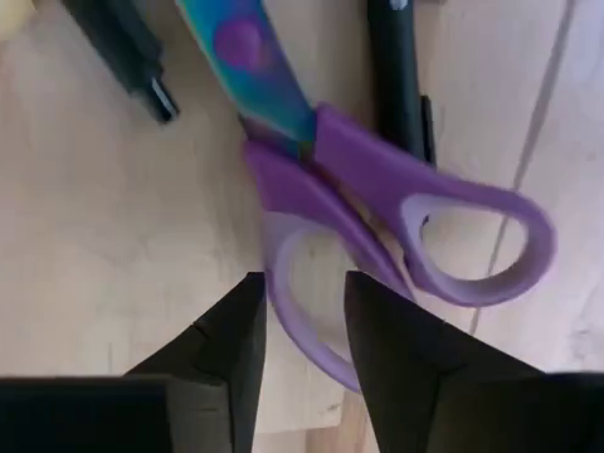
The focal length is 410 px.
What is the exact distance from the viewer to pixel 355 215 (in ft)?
0.347

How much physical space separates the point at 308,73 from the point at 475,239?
0.255 feet

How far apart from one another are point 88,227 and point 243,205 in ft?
0.147

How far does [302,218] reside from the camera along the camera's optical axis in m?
0.107

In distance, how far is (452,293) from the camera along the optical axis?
119 millimetres

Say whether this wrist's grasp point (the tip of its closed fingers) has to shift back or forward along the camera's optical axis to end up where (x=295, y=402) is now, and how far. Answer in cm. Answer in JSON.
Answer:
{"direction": "forward", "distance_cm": 5.0}

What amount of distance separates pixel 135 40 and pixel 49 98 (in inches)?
1.11

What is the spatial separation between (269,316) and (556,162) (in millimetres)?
104

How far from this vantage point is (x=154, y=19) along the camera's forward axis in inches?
3.71

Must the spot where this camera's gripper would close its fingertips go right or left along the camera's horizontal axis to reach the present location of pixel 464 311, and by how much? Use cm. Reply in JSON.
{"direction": "right", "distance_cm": 5.5}

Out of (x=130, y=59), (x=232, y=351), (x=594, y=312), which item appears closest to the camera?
(x=232, y=351)

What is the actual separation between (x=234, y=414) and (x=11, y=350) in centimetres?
10.5

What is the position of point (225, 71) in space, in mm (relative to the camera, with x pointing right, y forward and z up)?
(-17, 91, 35)

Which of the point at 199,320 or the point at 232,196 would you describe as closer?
the point at 199,320

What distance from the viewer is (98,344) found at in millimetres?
130

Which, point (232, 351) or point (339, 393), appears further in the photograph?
point (339, 393)

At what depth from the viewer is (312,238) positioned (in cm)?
12.3

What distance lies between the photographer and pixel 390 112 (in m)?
0.106

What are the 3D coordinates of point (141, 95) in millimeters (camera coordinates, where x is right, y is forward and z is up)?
(-38, 93, 31)

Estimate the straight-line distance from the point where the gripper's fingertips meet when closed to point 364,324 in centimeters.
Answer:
2.3

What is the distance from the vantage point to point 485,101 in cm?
11.8

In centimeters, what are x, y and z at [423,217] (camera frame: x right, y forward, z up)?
(3.1, 10.9, 0.2)

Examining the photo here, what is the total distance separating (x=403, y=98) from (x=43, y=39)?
8.7cm

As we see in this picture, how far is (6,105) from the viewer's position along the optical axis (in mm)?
95

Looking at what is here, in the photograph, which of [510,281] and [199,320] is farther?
[510,281]

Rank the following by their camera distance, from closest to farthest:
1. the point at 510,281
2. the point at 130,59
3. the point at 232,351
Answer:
1. the point at 232,351
2. the point at 130,59
3. the point at 510,281

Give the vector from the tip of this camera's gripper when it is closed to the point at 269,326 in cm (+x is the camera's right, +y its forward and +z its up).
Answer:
(-1.5, 3.1, -1.6)
